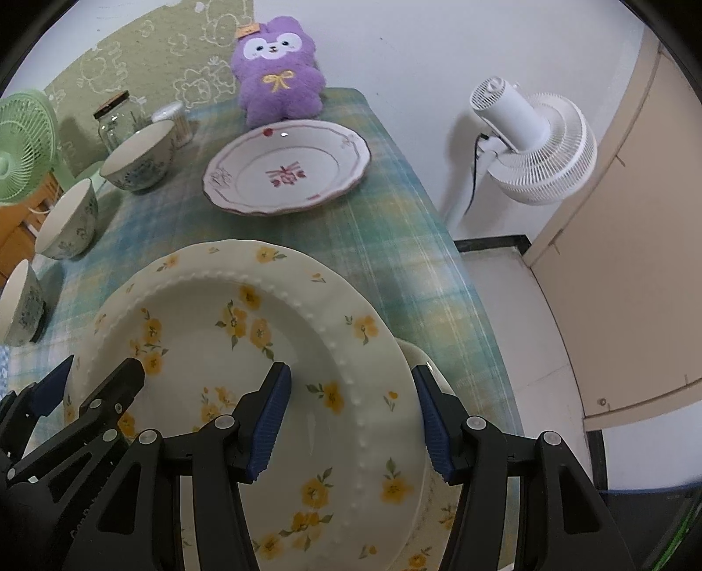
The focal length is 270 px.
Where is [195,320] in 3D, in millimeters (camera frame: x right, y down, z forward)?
(-87, 11, 135)

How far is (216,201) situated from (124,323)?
143mm

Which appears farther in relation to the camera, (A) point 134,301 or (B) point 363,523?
(A) point 134,301

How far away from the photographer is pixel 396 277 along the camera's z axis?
21.7cm

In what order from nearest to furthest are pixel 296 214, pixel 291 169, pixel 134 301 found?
pixel 134 301 < pixel 296 214 < pixel 291 169

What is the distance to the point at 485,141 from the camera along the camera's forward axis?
1.391 feet

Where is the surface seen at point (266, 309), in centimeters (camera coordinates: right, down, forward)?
(-4.0, 0.4, 12.8)

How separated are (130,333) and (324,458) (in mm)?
130

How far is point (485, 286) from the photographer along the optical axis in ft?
3.450

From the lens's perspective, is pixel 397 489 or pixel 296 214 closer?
pixel 397 489

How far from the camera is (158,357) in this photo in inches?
5.04

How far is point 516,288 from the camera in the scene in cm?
104.8

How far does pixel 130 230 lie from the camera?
248 millimetres

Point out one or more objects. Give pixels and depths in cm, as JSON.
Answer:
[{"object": "white fan", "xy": [532, 146], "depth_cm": 37.4}]

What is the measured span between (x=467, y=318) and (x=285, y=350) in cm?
14.5

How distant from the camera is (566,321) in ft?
2.965

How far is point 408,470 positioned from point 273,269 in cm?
10.7

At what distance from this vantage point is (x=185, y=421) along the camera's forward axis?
0.117m
